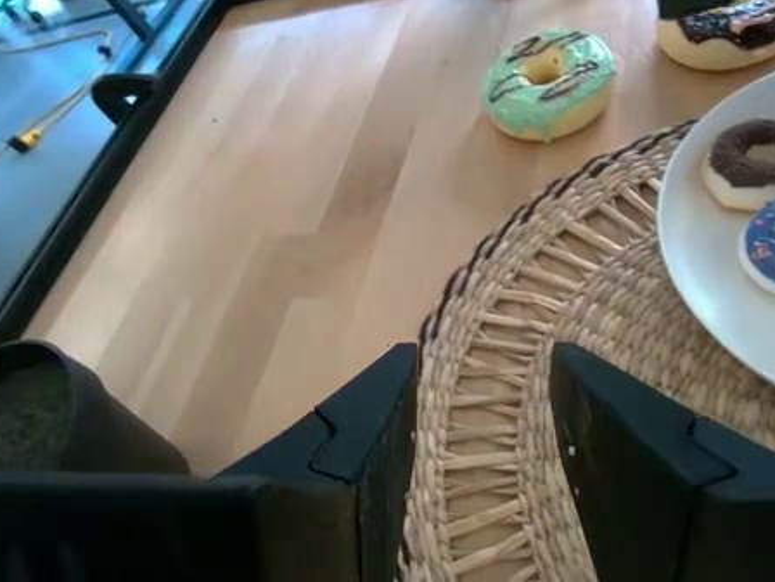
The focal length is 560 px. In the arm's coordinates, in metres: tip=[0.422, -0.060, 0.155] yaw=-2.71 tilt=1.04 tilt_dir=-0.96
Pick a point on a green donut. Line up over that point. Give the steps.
Green donut: pixel (550, 82)
Where the gripper would land: (560, 548)
Offset right in the picture ≈ 0.037 m
Offset up in the picture ≈ 0.267 m
Picture right, in the arm's axes = (cos(yaw), sin(yaw)) = (cos(-2.71), sin(-2.71)) = (-0.908, -0.418)
Picture up, in the arm's axes = (-sin(yaw), cos(yaw)) = (0.418, -0.908)
Move = offset right × picture right + offset up × picture up = 0.037 × (-0.908, -0.418) + 0.267 × (0.418, -0.908) = (0.078, -0.258) m
Target = tip + move = (0.422, -0.060) + (0.078, -0.258) = (0.500, -0.318) m
Distance to move = √(0.078² + (-0.258)²) = 0.270 m
Already lined up (within 0.02 m)? 0.270 ≥ 0.02, so no
